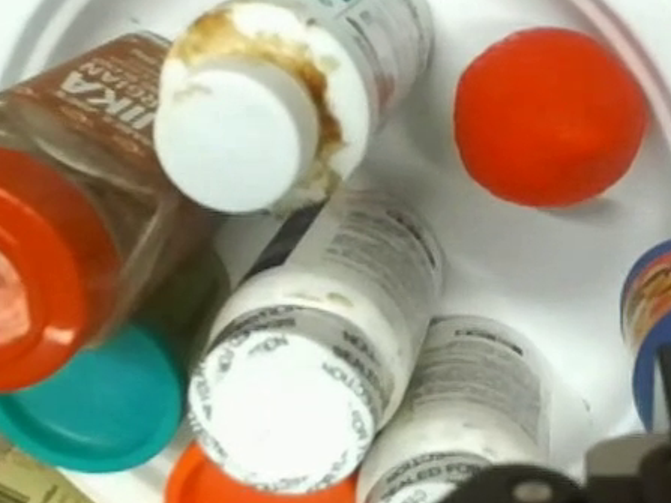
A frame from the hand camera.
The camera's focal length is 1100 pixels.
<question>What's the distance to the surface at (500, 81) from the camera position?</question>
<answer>About 0.247 m.</answer>
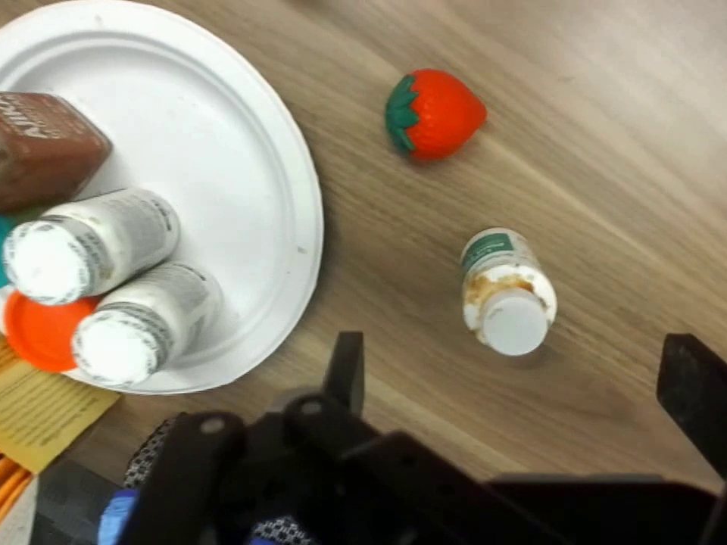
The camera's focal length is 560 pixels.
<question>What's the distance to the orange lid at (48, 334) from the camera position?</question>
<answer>About 0.309 m.</answer>
